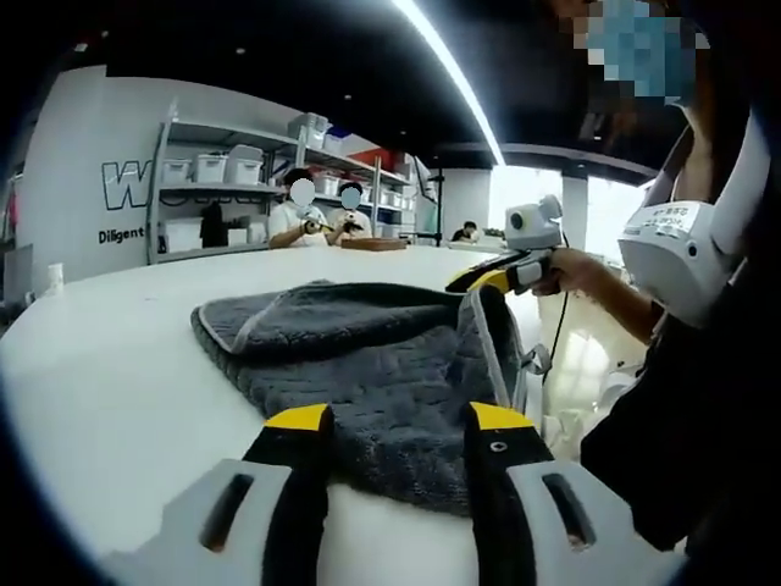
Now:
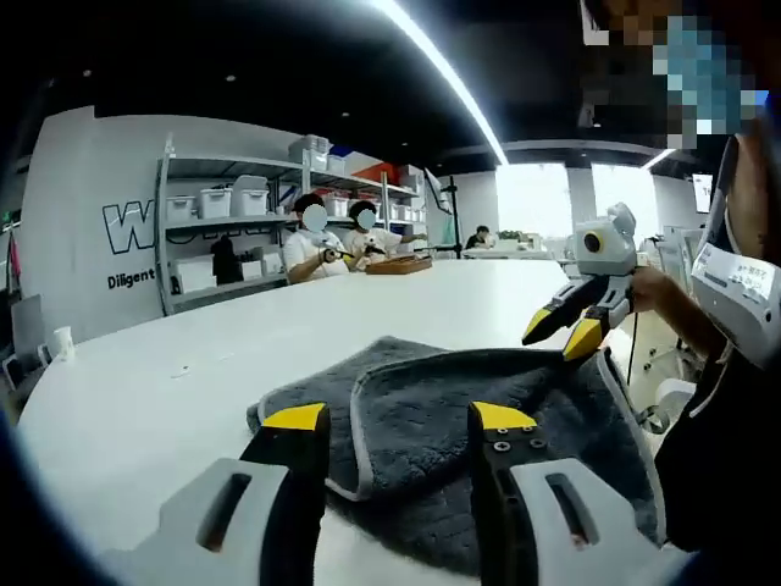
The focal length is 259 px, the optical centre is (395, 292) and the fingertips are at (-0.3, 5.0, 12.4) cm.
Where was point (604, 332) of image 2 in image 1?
[511, 285]
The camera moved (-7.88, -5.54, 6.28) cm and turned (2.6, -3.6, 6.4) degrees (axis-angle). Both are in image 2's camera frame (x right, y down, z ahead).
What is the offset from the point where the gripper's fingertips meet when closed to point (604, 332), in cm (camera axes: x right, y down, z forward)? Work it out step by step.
In image 1: (511, 285)
Lens distortion: too large to triangulate
Estimated depth ≈ 19.1 cm
Right of the camera ≈ 20.7 cm
Down from the camera ≈ 4.0 cm
Offset = (right, down, depth) - fingertips = (20.7, 4.0, 19.1) - (-0.3, 5.0, 12.4) = (21.0, -1.0, 6.7) cm
Between the fingers? no
